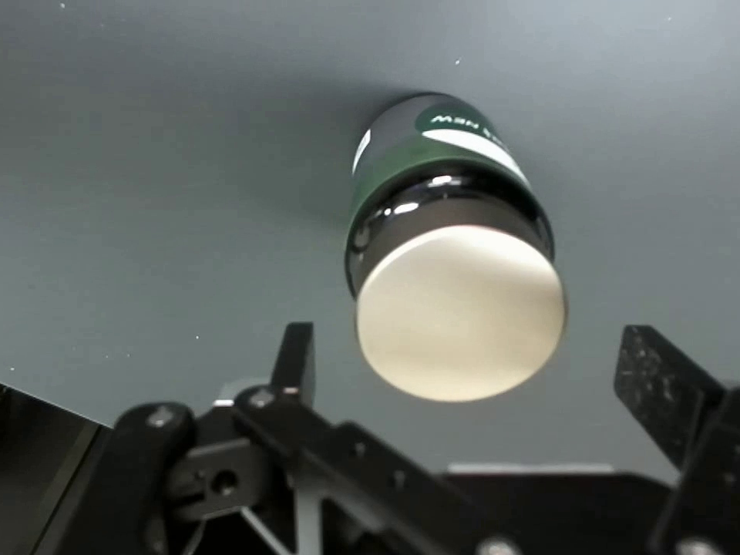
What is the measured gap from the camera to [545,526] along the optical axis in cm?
8.4

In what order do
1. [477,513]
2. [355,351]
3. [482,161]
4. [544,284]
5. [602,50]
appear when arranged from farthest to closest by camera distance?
[355,351]
[602,50]
[482,161]
[544,284]
[477,513]

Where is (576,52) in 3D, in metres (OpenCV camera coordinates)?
(0.082, -0.089, 0.225)

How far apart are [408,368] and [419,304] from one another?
2.1 cm

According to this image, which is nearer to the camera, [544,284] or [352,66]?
[544,284]

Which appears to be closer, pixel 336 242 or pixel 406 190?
pixel 406 190

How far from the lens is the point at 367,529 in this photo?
82 millimetres

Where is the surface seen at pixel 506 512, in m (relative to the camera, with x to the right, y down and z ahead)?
(0.020, 0.035, 0.085)

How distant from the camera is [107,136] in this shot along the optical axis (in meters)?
0.24

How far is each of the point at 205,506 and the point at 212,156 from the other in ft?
0.56

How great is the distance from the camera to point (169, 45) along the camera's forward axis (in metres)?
0.22

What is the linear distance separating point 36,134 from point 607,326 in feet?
0.93

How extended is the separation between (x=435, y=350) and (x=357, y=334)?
0.02 meters

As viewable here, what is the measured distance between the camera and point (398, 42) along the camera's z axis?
8.77 inches

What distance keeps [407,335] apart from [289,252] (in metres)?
0.14

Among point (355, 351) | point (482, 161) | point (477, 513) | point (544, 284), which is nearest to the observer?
point (477, 513)

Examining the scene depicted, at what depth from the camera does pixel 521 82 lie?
23.0 centimetres

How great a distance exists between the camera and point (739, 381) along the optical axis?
0.31 m

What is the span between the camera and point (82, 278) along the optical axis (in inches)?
11.03

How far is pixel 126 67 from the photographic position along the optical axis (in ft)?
0.75

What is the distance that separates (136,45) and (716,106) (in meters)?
0.24

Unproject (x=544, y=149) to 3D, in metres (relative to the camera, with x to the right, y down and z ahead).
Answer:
(0.075, -0.055, 0.245)

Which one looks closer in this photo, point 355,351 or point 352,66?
point 352,66
